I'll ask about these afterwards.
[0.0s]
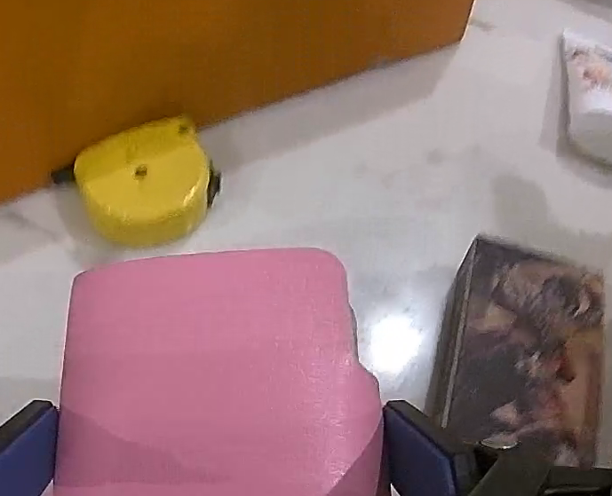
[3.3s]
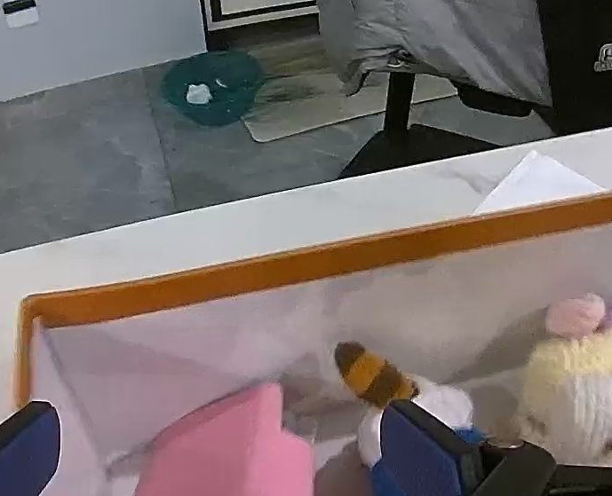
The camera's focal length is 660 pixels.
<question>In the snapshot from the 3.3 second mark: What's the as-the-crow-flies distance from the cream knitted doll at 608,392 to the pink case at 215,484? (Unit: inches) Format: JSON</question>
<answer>{"value_in": 5.9}</answer>
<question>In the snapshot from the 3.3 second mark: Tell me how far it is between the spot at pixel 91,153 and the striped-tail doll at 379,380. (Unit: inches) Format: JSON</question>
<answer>{"value_in": 59.8}</answer>
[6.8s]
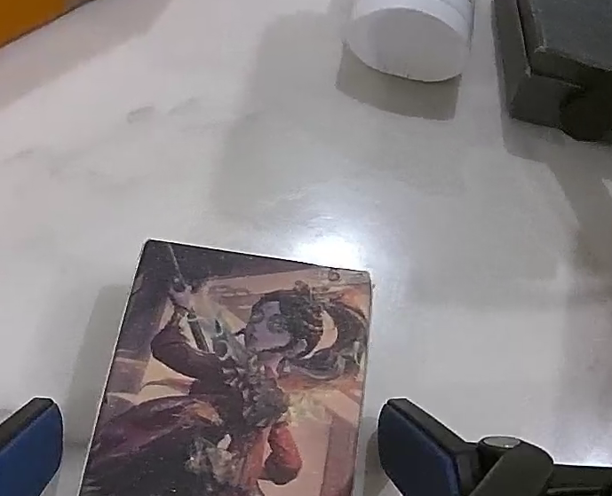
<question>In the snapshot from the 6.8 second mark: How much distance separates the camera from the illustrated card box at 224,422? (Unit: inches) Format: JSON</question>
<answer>{"value_in": 5.4}</answer>
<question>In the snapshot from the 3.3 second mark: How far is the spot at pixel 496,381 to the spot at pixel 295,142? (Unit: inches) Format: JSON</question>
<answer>{"value_in": 54.4}</answer>
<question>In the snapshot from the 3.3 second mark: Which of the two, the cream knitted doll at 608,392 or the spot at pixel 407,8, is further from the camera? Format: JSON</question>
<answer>{"value": "spot at pixel 407,8"}</answer>
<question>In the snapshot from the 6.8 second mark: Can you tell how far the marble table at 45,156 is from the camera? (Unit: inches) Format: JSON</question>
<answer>{"value_in": 7.8}</answer>
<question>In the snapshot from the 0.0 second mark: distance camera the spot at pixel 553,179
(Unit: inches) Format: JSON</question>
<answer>{"value_in": 12.1}</answer>
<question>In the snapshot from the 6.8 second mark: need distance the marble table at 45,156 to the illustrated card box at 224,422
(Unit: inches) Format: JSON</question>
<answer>{"value_in": 4.4}</answer>
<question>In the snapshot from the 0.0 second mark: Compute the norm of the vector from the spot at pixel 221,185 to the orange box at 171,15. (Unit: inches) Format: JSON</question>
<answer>{"value_in": 3.0}</answer>
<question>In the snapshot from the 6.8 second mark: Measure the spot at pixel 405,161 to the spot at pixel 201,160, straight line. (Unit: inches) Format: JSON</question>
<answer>{"value_in": 2.6}</answer>
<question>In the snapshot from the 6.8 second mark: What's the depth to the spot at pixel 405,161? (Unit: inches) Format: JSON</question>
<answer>{"value_in": 8.3}</answer>
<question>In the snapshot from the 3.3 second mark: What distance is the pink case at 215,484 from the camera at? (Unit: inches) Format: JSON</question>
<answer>{"value_in": 9.1}</answer>
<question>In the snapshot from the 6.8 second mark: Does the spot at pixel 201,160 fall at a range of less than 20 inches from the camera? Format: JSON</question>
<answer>{"value": true}</answer>
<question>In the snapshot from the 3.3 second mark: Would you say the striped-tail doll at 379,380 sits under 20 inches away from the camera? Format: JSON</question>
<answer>{"value": true}</answer>
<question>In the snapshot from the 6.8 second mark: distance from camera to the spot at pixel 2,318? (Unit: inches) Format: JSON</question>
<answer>{"value_in": 6.6}</answer>
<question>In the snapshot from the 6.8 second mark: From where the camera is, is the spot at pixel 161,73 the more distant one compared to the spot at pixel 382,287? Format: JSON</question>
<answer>{"value": true}</answer>
